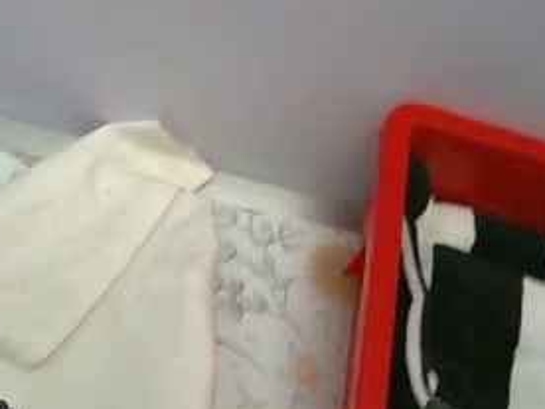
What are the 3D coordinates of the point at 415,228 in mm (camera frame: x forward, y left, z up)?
(414, -74, -13)

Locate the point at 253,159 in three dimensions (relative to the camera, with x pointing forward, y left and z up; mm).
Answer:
(474, 12, 26)

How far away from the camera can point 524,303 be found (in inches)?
16.84

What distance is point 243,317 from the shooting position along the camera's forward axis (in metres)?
0.426

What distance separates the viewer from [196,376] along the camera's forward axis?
40.0cm

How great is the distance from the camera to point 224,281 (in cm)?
43.4

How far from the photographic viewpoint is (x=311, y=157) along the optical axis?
472mm

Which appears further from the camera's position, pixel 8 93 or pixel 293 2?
pixel 8 93

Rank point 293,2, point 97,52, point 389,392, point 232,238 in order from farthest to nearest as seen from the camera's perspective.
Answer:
point 232,238, point 97,52, point 293,2, point 389,392

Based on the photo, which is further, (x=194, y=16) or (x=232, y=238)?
(x=232, y=238)

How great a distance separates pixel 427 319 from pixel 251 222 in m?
0.120

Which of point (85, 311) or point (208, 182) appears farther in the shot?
point (208, 182)

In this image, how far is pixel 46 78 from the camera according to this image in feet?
1.448

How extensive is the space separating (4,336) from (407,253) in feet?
0.683

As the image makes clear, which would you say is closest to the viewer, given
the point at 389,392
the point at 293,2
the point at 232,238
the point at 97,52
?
the point at 389,392

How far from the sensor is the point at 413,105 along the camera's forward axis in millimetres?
430

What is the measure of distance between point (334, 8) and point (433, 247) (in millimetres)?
137

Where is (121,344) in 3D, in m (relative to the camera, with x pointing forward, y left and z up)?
(0.398, 0.079, -0.073)

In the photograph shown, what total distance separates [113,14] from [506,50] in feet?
0.635

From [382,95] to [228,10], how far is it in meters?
0.095

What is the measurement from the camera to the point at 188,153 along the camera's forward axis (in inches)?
18.51

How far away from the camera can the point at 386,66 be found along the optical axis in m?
0.413

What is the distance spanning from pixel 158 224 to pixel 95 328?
0.243ft
